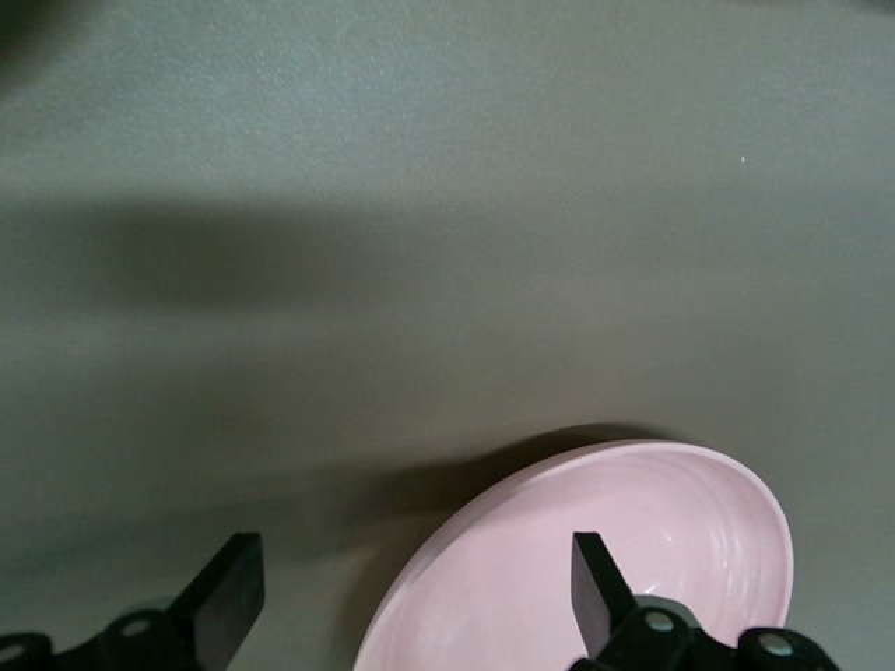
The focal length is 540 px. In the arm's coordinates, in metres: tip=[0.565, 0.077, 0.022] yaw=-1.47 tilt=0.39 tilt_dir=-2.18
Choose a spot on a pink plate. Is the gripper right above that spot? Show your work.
Pink plate: pixel (629, 519)
Where the gripper would land: (397, 493)
Gap right in the image: about 0.095 m
Gap up in the image: about -0.033 m
Image right, in the arm's axes = (cos(yaw), sin(yaw)) = (cos(-1.47), sin(-1.47)) = (0.101, -0.995)
Image up, in the arm's axes = (-sin(yaw), cos(yaw)) = (0.995, 0.101)
Move = gap right * image right + gap up * image up = 0.095 * (0.101, -0.995) + (-0.033) * (0.995, 0.101) = (-0.023, -0.098) m
New position = tip + move = (0.565, 0.077) + (-0.023, -0.098) = (0.542, -0.021) m
Distance to move = sqrt((-0.023)^2 + (-0.098)^2) = 0.101 m
Lined up (within 0.02 m)? 0.101 >= 0.02, so no
